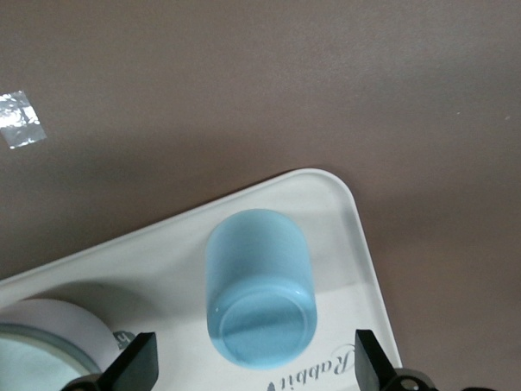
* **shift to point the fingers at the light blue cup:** 0.1 inches right, 0.6 inches up
